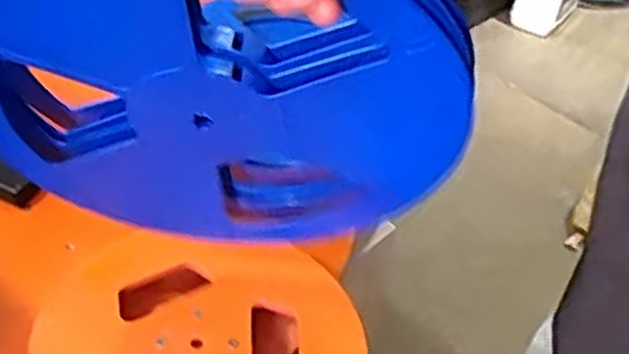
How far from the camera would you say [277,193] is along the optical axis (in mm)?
621

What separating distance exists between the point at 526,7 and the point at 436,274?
69.4 cm

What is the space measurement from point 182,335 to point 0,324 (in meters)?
0.16

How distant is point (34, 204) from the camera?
2.637 ft

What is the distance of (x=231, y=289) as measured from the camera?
70.4cm

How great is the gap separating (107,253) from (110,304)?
0.06m

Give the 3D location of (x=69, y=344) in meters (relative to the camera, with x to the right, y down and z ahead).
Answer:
(-0.202, 0.139, 0.644)

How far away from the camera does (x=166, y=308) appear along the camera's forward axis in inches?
26.96

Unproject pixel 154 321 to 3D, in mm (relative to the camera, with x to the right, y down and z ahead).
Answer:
(-137, 124, 675)

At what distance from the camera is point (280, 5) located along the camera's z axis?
0.41 meters

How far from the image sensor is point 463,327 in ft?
4.90

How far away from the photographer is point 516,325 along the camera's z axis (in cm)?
146.3

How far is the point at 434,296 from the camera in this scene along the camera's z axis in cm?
154.7

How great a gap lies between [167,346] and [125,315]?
5.1cm

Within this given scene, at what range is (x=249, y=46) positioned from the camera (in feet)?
1.60

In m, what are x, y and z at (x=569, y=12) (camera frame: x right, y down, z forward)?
(0.565, -0.372, 1.914)
